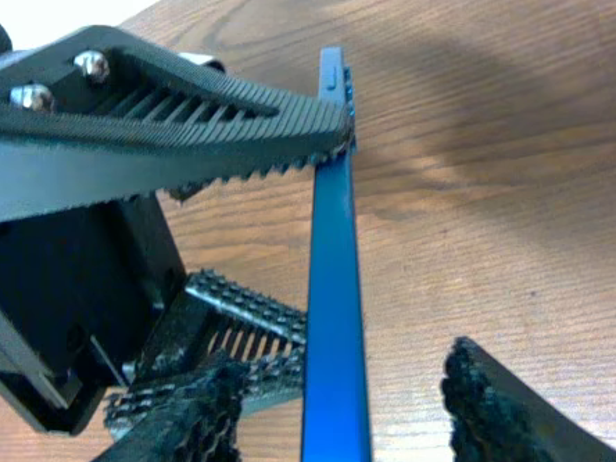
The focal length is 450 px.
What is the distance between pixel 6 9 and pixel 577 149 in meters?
0.614

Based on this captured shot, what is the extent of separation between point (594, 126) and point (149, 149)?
0.300 metres

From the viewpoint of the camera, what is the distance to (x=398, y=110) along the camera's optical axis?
1.166 feet

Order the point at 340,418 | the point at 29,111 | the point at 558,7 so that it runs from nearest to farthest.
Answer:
the point at 340,418, the point at 29,111, the point at 558,7

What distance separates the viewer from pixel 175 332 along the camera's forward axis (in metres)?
0.161

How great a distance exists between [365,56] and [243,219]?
0.178 m

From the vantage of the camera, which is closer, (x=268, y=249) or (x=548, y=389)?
(x=548, y=389)

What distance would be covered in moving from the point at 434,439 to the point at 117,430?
0.721 feet

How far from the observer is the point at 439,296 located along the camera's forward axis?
0.308m

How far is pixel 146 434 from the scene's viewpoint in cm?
6.4

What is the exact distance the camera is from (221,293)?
0.565 feet

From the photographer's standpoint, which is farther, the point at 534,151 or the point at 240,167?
the point at 534,151

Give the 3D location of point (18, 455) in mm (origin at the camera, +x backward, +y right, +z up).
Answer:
(-471, -294, -229)

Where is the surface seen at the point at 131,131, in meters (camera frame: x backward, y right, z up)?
(-0.086, -0.033, 0.019)

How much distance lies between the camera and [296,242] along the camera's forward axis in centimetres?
37.4

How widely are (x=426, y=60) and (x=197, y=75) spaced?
291mm

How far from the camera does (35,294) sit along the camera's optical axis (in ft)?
0.378

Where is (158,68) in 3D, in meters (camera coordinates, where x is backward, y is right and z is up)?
(-0.110, -0.036, 0.039)

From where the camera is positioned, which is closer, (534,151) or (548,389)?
(548,389)

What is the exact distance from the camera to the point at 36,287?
0.115 meters

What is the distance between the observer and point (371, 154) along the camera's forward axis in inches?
14.11

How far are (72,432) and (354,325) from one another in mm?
116

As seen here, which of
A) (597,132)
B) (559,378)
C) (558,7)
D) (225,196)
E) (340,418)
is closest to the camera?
(340,418)
